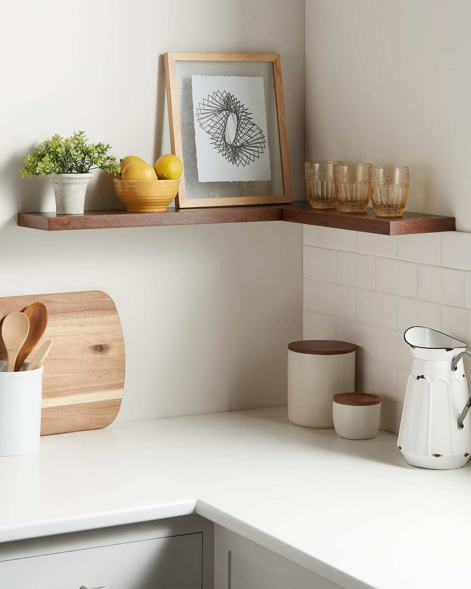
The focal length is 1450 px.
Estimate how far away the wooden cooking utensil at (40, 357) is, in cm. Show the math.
Opposite edges: (50, 339), (30, 370)
Real span: about 7.6 cm
Apparent span = sqrt((50 - 30)^2 + (370 - 339)^2) = 37 px
Distance = focal length * real span / apparent span = 1450 * 7.6 / 37 = 297.8 cm
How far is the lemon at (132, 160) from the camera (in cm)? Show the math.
Opposite edges: (120, 172), (145, 162)
Real span: about 5.7 cm
Apparent span = sqrt((145 - 120)^2 + (172 - 162)^2) = 27 px
Distance = focal length * real span / apparent span = 1450 * 5.7 / 27 = 306.1 cm
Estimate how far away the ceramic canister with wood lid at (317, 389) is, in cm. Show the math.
Opposite edges: (321, 340), (321, 428)
Real span: about 19.6 cm
Apparent span = 428 - 340 = 88 px
Distance = focal length * real span / apparent span = 1450 * 19.6 / 88 = 323.0 cm
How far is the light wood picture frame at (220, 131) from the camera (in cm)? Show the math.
Opposite edges: (227, 52), (227, 207)
Real span: about 34.5 cm
Apparent span = 207 - 52 = 155 px
Distance = focal length * real span / apparent span = 1450 * 34.5 / 155 = 322.7 cm
